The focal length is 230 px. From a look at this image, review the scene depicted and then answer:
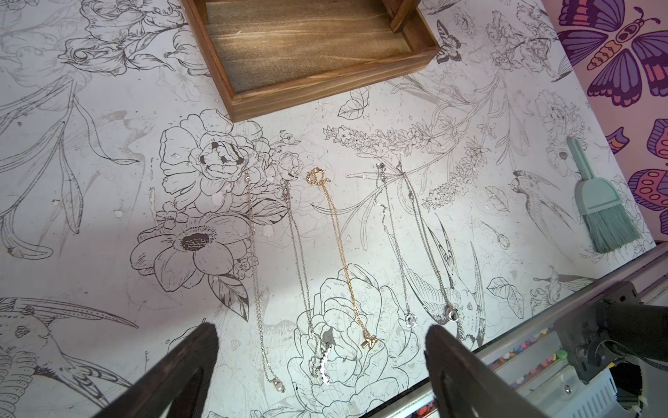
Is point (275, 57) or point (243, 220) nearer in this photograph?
point (243, 220)

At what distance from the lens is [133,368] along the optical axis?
0.18 metres

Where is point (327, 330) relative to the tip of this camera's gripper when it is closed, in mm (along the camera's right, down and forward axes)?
(4, 67, 137)

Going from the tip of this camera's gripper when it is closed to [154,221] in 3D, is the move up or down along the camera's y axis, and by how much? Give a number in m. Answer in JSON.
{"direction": "up", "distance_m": 0.037}

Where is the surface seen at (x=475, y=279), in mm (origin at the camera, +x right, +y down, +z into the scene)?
(196, 91, 301)

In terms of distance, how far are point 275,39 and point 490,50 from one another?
1.334 ft

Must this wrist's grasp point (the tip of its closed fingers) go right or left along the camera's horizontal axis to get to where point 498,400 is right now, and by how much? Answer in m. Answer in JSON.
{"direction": "right", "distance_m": 0.044}

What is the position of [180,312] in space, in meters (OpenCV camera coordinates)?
(-0.122, 0.086, 0.200)

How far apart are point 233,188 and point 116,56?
0.555ft

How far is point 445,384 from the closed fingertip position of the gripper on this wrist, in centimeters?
4.6

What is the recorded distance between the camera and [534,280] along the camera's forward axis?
0.33 m

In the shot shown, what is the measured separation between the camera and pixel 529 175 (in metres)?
0.39

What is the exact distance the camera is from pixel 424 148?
0.33 meters

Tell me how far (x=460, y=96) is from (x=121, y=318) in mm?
498

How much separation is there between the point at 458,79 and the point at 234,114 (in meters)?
0.37

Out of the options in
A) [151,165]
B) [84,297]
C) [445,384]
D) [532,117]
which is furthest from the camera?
[532,117]

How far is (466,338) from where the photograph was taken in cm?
27.7

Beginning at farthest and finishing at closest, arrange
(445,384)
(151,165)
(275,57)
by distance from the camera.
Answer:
1. (275,57)
2. (151,165)
3. (445,384)

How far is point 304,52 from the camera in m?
0.30

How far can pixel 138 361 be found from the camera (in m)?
0.18

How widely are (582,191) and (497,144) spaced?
180 millimetres

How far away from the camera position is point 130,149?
0.714 feet

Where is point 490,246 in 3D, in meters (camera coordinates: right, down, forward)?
(0.230, 0.054, 0.322)

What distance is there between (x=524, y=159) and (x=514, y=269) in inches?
7.18

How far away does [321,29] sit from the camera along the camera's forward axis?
1.043ft

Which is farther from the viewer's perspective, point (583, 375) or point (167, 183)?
point (583, 375)

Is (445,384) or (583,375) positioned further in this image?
(583,375)
